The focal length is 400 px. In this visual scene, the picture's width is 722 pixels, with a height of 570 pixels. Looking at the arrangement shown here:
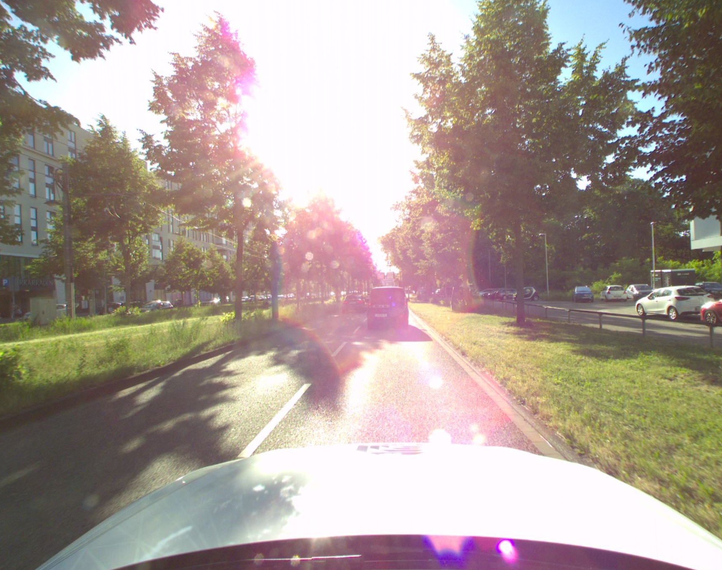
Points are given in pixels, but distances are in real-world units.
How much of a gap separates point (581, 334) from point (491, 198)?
5.11m

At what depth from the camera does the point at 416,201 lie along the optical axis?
15462 mm

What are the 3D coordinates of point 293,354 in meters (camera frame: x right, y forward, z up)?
(-1.70, 10.35, -1.76)

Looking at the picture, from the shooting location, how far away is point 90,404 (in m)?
6.10

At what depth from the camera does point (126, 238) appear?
1146 inches

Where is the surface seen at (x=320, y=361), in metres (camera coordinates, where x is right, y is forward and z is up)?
(-0.90, 9.25, -1.72)

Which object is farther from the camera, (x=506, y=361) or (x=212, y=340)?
(x=212, y=340)

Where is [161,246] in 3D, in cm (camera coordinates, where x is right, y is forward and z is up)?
(-3663, 7714, 698)

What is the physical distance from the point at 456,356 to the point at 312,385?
4.03 meters

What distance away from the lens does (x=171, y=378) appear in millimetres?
7767

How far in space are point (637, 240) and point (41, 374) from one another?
295 feet

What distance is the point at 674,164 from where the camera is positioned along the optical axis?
19.7ft

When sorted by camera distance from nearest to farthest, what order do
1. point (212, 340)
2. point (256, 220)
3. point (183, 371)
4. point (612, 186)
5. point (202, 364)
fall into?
point (183, 371), point (202, 364), point (212, 340), point (612, 186), point (256, 220)

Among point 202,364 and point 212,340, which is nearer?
point 202,364

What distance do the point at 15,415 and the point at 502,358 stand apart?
7.80 metres

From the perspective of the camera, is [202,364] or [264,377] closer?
[264,377]

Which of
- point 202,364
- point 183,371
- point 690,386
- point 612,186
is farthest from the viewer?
point 612,186

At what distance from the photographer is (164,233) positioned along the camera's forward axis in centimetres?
7831

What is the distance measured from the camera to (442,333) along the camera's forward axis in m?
14.0

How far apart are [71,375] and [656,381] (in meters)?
9.20

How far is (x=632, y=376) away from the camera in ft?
20.1

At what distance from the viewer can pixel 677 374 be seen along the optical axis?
20.2ft

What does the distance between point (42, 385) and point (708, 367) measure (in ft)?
34.2
